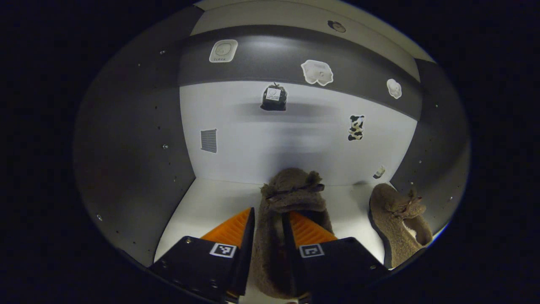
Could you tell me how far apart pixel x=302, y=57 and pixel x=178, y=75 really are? approx. 17.6 cm
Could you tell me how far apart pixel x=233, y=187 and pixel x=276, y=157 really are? approx. 10.0 cm
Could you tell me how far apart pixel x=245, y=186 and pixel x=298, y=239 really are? approx. 17.2 cm
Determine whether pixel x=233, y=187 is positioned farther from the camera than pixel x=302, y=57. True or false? true
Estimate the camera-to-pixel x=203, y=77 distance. approx. 13.9 cm
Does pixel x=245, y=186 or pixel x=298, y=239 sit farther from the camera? pixel x=245, y=186
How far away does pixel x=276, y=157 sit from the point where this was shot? approx. 21.4 cm
